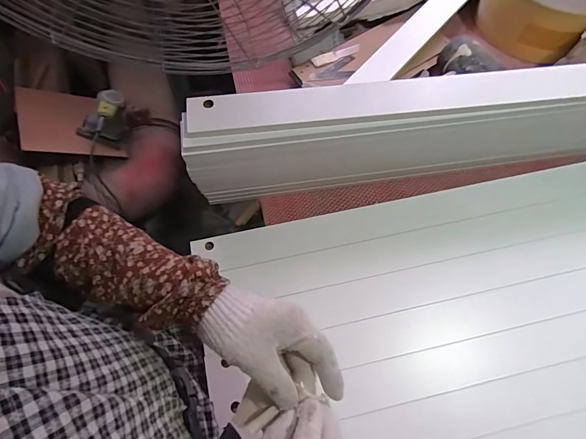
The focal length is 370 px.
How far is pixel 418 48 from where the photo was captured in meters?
0.741

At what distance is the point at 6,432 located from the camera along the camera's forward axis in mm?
193

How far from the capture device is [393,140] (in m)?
0.550

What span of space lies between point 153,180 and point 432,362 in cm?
93.7

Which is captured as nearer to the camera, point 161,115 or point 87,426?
point 87,426

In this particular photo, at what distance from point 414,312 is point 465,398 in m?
0.127

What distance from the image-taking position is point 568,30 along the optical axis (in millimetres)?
682

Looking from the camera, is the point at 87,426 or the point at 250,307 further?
the point at 250,307

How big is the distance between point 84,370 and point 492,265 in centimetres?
55.7

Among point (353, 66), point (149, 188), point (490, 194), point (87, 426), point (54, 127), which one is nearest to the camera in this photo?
point (87, 426)

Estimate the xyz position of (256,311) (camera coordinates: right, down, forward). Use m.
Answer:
(-0.033, 0.083, 0.336)

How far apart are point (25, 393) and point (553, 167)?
30.43 inches

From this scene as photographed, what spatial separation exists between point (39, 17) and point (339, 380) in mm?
637

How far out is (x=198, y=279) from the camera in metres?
0.328

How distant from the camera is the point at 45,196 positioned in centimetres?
34.9

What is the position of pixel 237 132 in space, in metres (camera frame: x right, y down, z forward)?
(-0.075, -0.117, 0.500)

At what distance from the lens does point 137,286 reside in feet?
1.115

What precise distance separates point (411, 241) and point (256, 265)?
0.250 m

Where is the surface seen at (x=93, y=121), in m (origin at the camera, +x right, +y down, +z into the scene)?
(-0.545, -0.266, 1.006)

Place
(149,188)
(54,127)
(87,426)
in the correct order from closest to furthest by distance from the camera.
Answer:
(87,426) < (54,127) < (149,188)

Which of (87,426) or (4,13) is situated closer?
(87,426)

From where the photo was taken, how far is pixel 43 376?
0.802 ft

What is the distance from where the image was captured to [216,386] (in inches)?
20.35
